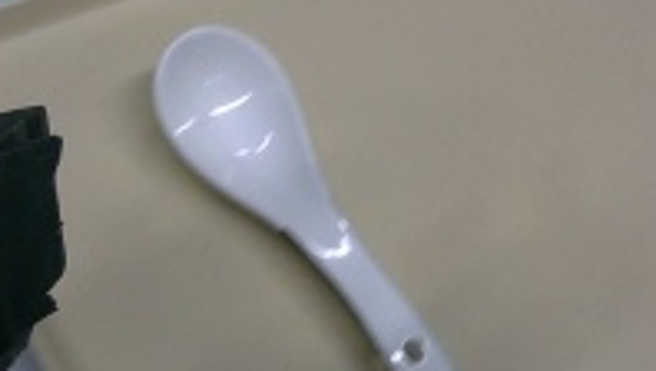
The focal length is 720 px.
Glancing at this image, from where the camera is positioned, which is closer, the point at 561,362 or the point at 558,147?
the point at 561,362

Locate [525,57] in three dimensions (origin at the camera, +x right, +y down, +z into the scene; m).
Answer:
(0.080, -0.052, 0.287)

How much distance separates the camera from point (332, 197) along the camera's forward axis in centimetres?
23.2

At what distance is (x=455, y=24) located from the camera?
0.946ft

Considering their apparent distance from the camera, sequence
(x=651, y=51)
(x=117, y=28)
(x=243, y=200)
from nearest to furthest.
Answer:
(x=243, y=200)
(x=117, y=28)
(x=651, y=51)

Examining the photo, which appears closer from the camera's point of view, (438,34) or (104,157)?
(104,157)

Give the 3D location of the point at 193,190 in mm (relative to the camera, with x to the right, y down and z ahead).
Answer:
(-41, 1, 225)

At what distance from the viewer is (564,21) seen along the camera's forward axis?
304 millimetres

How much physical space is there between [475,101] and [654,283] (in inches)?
3.48

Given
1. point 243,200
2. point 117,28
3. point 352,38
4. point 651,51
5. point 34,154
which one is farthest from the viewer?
point 651,51

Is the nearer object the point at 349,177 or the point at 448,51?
the point at 349,177

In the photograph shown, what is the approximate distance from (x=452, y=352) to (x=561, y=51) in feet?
0.471

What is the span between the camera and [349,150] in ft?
0.806

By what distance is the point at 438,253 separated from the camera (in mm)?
232

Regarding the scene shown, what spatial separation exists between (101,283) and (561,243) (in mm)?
147

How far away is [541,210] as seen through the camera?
24.9 centimetres

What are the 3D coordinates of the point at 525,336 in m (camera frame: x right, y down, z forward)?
(0.060, 0.046, 0.224)

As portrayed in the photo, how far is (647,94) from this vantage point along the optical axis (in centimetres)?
29.1

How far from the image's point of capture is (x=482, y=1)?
299 millimetres

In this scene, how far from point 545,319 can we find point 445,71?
0.100m

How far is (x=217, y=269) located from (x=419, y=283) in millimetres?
62

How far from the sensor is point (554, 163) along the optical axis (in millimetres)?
261

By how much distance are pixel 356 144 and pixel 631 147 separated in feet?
0.362
